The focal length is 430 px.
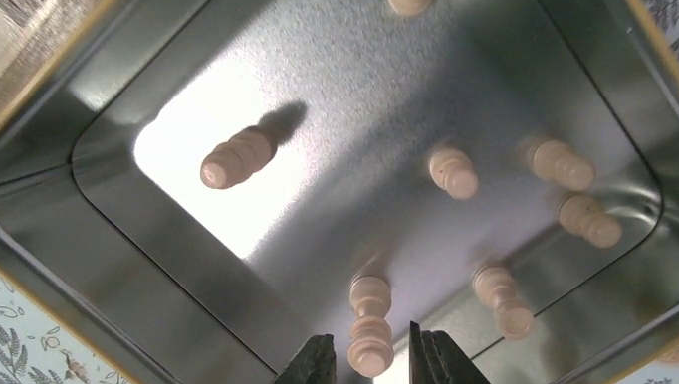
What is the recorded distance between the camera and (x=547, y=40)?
0.15 metres

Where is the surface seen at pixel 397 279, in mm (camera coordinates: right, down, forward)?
(26, 38, 183)

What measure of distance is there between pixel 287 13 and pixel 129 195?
96 mm

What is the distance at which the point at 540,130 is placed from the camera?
161mm

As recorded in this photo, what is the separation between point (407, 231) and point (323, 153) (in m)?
0.05

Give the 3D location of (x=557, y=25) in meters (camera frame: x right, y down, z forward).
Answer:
(0.079, -0.061, 0.151)

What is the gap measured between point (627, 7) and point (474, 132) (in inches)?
2.68

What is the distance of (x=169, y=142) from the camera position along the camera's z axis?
0.17 meters

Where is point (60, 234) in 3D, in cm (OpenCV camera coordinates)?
(-9.8, 1.5, 15.7)

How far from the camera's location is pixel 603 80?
0.15 m

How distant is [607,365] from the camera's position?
135 mm

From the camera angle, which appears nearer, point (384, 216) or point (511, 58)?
point (511, 58)

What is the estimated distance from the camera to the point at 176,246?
18.5 centimetres

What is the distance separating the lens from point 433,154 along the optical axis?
0.17 metres

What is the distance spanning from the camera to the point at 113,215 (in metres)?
0.18

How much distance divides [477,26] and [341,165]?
0.236 ft

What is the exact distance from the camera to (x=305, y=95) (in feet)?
0.54

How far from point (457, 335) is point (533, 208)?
0.220 ft

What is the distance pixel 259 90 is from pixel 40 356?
16.7 centimetres

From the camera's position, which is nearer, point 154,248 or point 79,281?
point 79,281
